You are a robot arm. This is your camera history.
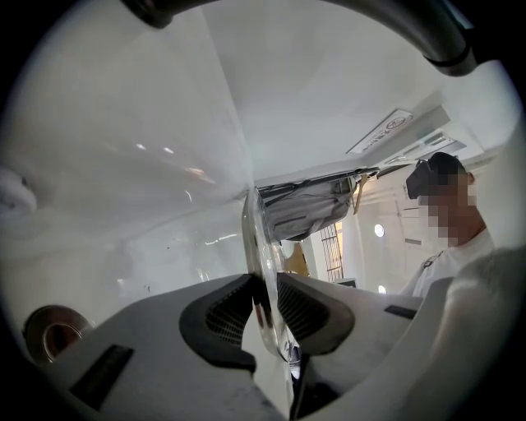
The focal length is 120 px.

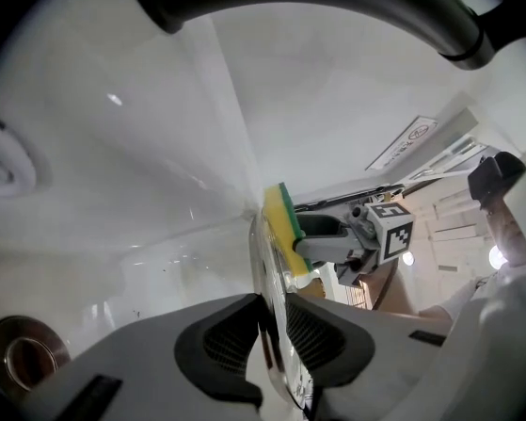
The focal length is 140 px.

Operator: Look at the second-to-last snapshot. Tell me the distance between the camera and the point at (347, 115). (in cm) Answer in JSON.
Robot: {"result_cm": 19.1}
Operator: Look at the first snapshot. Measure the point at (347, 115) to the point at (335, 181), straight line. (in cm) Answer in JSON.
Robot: {"result_cm": 64.1}
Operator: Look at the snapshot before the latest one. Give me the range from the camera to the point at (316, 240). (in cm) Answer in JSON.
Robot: {"result_cm": 447.8}
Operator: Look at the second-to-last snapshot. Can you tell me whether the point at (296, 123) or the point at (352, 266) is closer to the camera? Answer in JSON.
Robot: {"result": "point at (296, 123)"}
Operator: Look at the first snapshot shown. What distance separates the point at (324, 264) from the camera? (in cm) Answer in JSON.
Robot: {"result_cm": 440.5}
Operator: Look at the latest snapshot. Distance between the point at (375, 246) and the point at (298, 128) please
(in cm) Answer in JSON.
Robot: {"result_cm": 20.7}
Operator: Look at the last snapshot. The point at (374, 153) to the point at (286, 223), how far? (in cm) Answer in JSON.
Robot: {"result_cm": 34.5}
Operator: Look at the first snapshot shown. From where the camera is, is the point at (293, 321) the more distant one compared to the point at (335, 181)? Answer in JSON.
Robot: {"result": false}
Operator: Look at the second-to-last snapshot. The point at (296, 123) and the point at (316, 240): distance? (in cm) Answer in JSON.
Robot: {"result_cm": 488.2}
